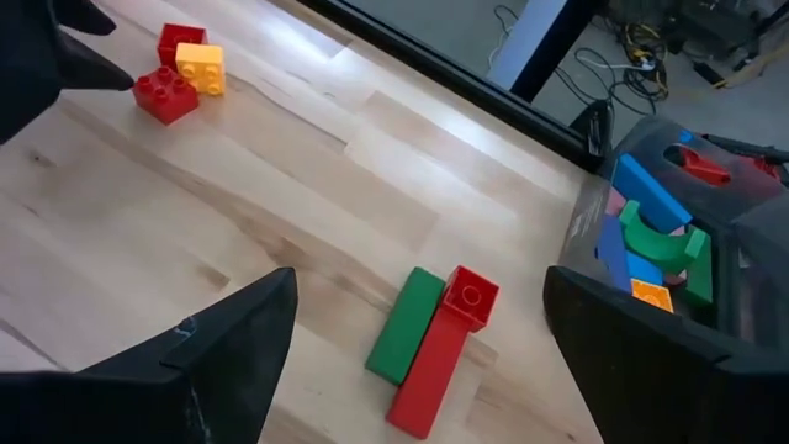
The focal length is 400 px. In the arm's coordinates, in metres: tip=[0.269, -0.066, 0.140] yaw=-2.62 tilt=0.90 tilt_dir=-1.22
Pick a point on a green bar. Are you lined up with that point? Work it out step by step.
Green bar: pixel (396, 347)
Where the gripper would land if it went straight down: (354, 376)
Error right in the picture ≈ 0.023 m
Error up in the picture ≈ 0.016 m
Picture right, in the arm's axes = (cos(yaw), sin(yaw)) = (cos(-2.62), sin(-2.62)) = (-0.867, -0.498)
Picture up, in the arm's axes = (-sin(yaw), cos(yaw)) = (0.498, -0.867)
Move = error right × picture right + error up × picture up = 0.023 × (-0.867, -0.498) + 0.016 × (0.498, -0.867) = (-0.012, -0.025) m
New position = tip + move = (0.269, -0.066) + (-0.012, -0.025) = (0.257, -0.091) m
Distance to move = √((-0.012)² + (-0.025)²) = 0.028 m
Lined up (within 0.02 m)? 0.028 ≥ 0.02, so no
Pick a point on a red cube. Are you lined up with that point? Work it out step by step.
Red cube: pixel (470, 290)
Where the gripper would land if it went straight down: (354, 376)
Error right in the picture ≈ 0.073 m
Error up in the picture ≈ 0.055 m
Picture right, in the arm's axes = (cos(yaw), sin(yaw)) = (cos(-2.62), sin(-2.62)) = (-0.867, -0.498)
Picture up, in the arm's axes = (-sin(yaw), cos(yaw)) = (0.498, -0.867)
Move = error right × picture right + error up × picture up = 0.073 × (-0.867, -0.498) + 0.055 × (0.498, -0.867) = (-0.036, -0.084) m
New position = tip + move = (0.269, -0.066) + (-0.036, -0.084) = (0.233, -0.150) m
Distance to move = √((-0.036)² + (-0.084)²) = 0.091 m
Lined up (within 0.02 m)? 0.091 ≥ 0.02, so no
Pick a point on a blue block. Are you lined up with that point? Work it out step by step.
Blue block: pixel (661, 210)
Where the gripper would land if it went straight down: (354, 376)
Error right in the picture ≈ 0.246 m
Error up in the picture ≈ 0.134 m
Picture right, in the arm's axes = (cos(yaw), sin(yaw)) = (cos(-2.62), sin(-2.62)) = (-0.867, -0.498)
Picture up, in the arm's axes = (-sin(yaw), cos(yaw)) = (0.498, -0.867)
Move = error right × picture right + error up × picture up = 0.246 × (-0.867, -0.498) + 0.134 × (0.498, -0.867) = (-0.147, -0.239) m
New position = tip + move = (0.269, -0.066) + (-0.147, -0.239) = (0.122, -0.305) m
Distance to move = √((-0.147)² + (-0.239)²) = 0.281 m
Lined up (within 0.02 m)? 0.281 ≥ 0.02, so no
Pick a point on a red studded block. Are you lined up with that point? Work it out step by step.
Red studded block: pixel (165, 94)
Where the gripper would land if it went straight down: (354, 376)
Error right in the picture ≈ -0.152 m
Error up in the picture ≈ 0.183 m
Picture right, in the arm's axes = (cos(yaw), sin(yaw)) = (cos(-2.62), sin(-2.62)) = (-0.867, -0.498)
Picture up, in the arm's axes = (-sin(yaw), cos(yaw)) = (0.498, -0.867)
Move = error right × picture right + error up × picture up = -0.152 × (-0.867, -0.498) + 0.183 × (0.498, -0.867) = (0.223, -0.083) m
New position = tip + move = (0.269, -0.066) + (0.223, -0.083) = (0.492, -0.149) m
Distance to move = √(0.223² + (-0.083)²) = 0.238 m
Lined up (within 0.02 m)? 0.238 ≥ 0.02, so no
